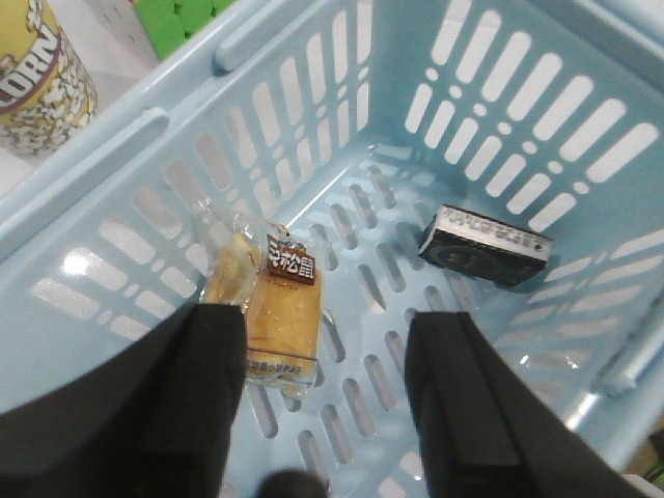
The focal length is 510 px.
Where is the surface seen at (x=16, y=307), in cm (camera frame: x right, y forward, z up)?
(-13.1, 21.2, -3.4)

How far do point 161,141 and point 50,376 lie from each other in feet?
0.382

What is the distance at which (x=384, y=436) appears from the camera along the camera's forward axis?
336 millimetres

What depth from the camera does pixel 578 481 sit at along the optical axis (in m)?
0.067

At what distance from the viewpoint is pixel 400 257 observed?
1.226ft

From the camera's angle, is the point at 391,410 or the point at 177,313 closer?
the point at 177,313

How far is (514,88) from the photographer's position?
0.939ft

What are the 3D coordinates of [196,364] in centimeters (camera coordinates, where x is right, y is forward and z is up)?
(-2.5, 9.4, -2.6)

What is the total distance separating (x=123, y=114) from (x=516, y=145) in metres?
0.226

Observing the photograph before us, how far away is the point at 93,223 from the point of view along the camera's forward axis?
22.1 centimetres

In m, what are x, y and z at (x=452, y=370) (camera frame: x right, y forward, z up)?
(0.021, 0.091, -0.026)

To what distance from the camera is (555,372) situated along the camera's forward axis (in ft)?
0.712

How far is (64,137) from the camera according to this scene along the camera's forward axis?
395mm

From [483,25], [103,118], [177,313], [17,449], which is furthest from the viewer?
[483,25]

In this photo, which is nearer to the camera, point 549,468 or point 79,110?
point 549,468

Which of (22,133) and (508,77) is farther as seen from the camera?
(22,133)

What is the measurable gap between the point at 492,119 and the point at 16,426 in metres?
0.299

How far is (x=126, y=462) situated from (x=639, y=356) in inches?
6.81

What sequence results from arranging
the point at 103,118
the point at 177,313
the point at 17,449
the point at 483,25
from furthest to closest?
the point at 483,25 → the point at 103,118 → the point at 177,313 → the point at 17,449

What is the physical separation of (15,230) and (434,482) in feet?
0.592

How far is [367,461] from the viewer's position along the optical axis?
33.1 cm

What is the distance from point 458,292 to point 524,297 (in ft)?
0.146

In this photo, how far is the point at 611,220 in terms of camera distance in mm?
290
